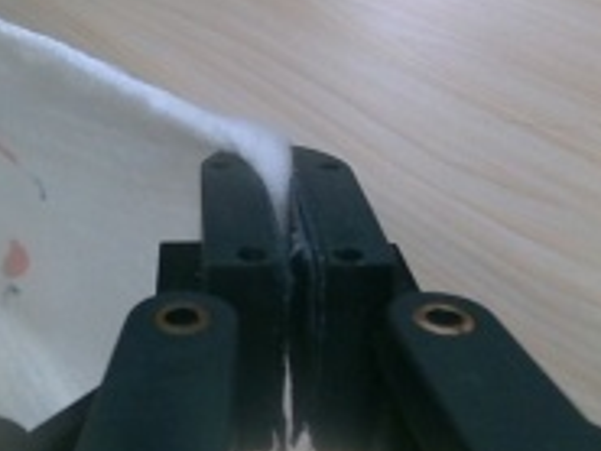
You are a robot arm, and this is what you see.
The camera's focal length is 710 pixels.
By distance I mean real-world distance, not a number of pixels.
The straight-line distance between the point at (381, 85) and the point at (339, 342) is 26.6cm.
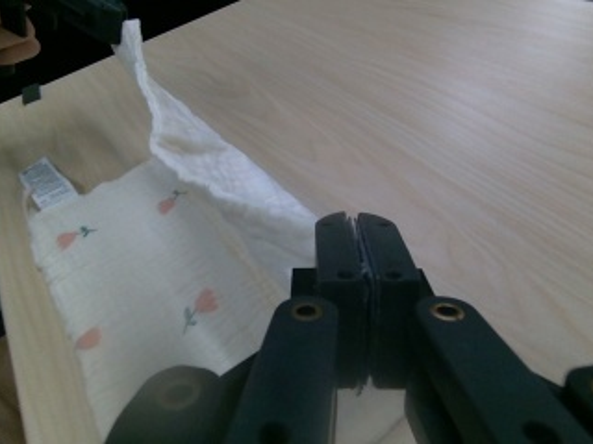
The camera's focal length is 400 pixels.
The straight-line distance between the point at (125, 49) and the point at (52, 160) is 17.8cm.
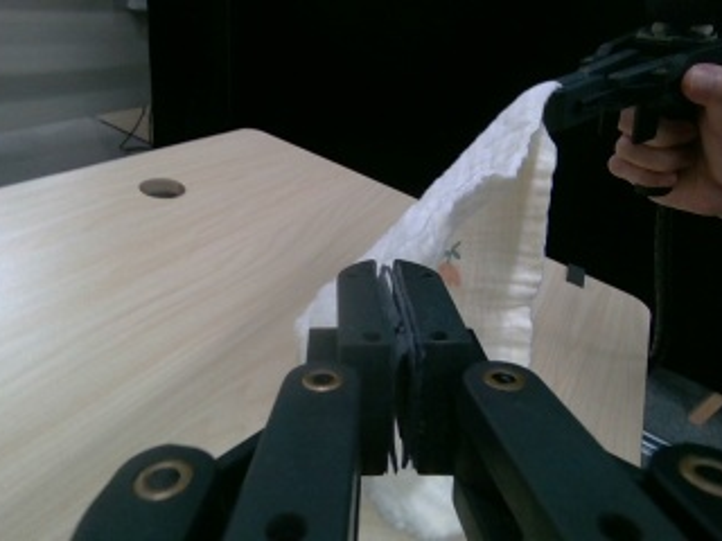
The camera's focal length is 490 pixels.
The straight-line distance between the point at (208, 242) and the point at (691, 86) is 39.1cm.
